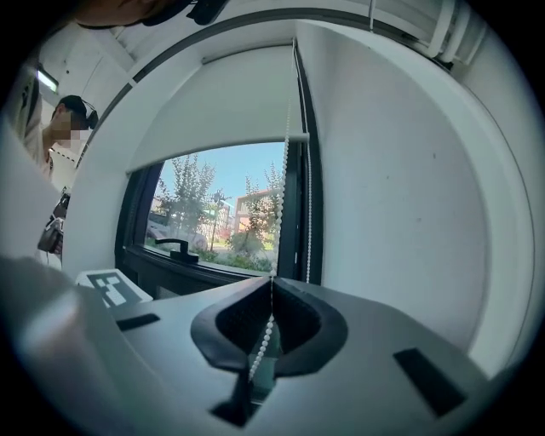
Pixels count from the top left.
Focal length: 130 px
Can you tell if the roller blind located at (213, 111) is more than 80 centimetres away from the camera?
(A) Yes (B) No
B
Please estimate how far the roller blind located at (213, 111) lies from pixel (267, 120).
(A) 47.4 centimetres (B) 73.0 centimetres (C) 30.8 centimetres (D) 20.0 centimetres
D
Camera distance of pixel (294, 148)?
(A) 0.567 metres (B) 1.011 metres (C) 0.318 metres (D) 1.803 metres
C
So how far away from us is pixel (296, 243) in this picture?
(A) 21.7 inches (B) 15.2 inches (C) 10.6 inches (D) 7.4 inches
C
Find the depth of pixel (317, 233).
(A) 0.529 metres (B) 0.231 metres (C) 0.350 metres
B
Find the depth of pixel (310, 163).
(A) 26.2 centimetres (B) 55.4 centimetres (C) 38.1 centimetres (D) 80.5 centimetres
A
